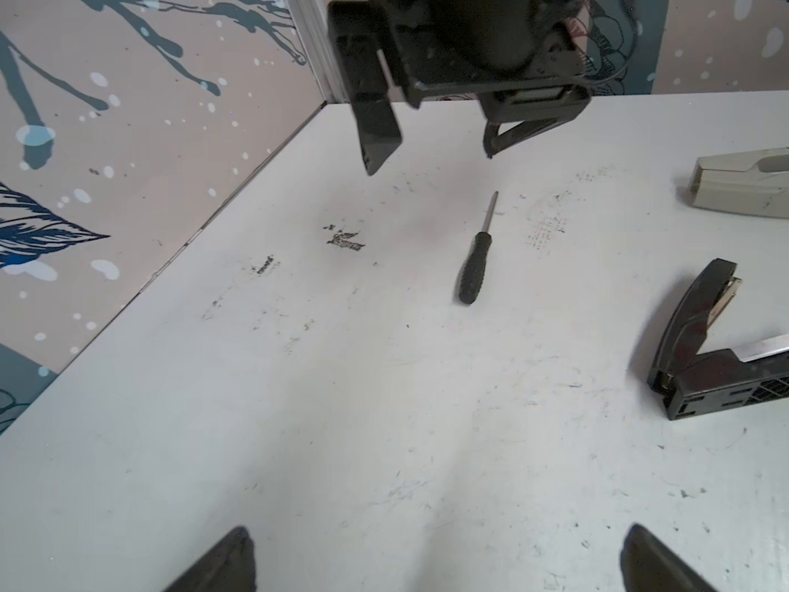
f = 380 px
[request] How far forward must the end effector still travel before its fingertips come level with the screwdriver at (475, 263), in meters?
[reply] That'd be 0.249 m.
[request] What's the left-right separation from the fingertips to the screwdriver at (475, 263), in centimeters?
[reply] About 4.0 cm to the right.
